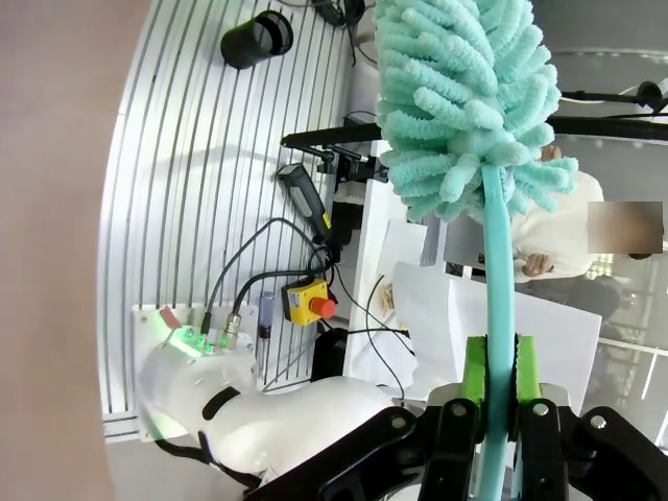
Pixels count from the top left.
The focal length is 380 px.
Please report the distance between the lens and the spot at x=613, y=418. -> roughly 8.6 centimeters
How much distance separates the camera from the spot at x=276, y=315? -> roughly 58.7 centimeters
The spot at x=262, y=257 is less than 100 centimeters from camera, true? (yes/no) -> yes
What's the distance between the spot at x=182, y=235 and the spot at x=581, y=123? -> roughly 45.4 centimeters
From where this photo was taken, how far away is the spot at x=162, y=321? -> roughly 44.1 centimeters
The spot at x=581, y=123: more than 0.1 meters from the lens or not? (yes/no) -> yes
